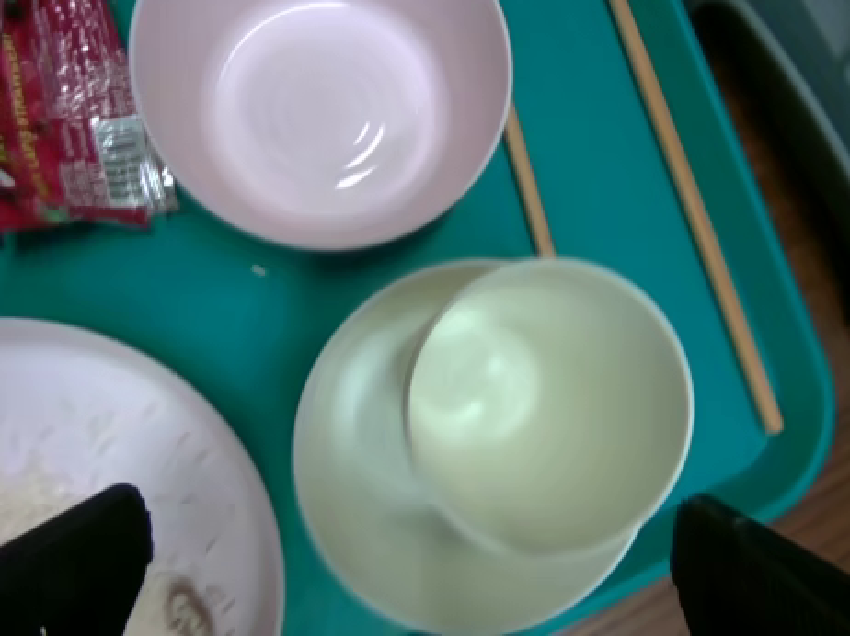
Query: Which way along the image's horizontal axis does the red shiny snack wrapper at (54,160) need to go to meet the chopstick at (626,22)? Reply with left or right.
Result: right
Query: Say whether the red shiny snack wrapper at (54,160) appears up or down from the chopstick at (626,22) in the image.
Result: down
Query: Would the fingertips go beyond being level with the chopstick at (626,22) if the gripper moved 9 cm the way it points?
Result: no
